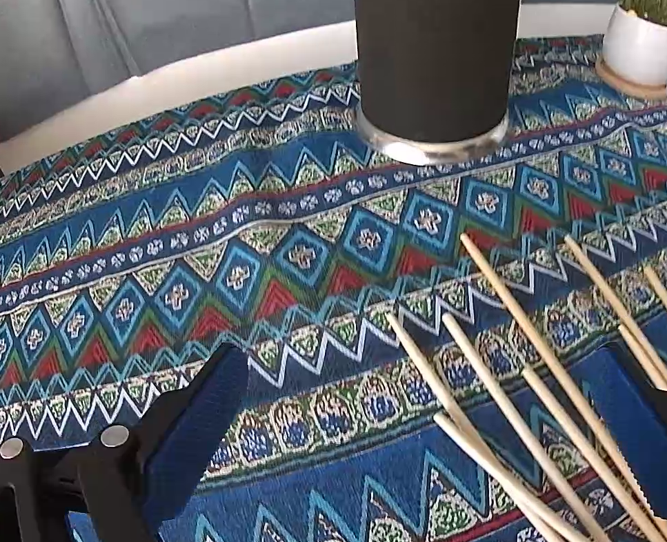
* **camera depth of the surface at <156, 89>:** 42.8 centimeters
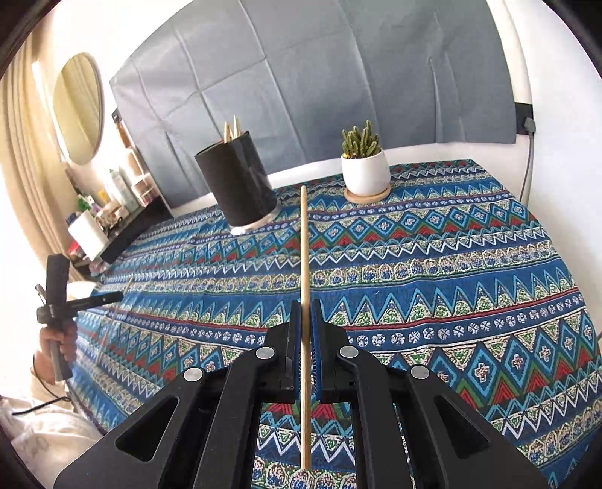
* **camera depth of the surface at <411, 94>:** 39.2 centimeters
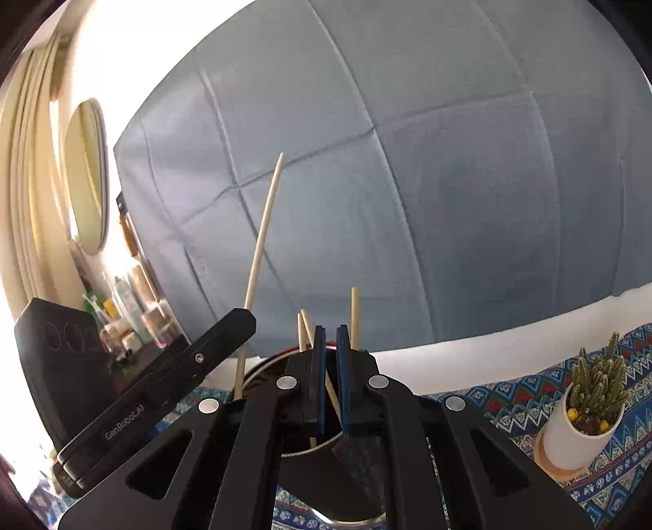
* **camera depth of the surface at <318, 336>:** 11.1 centimeters
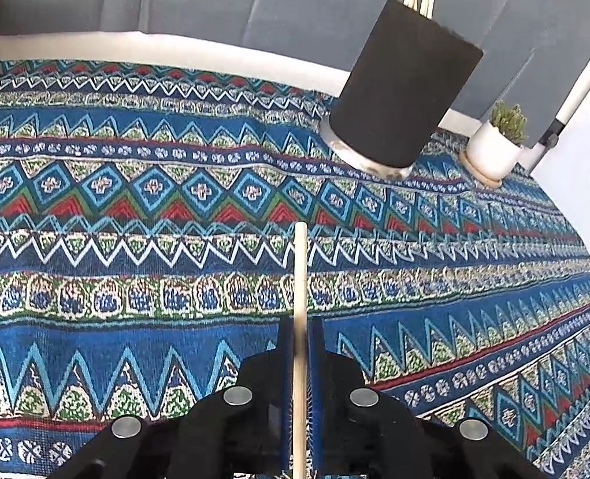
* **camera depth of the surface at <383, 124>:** 31.9 centimeters
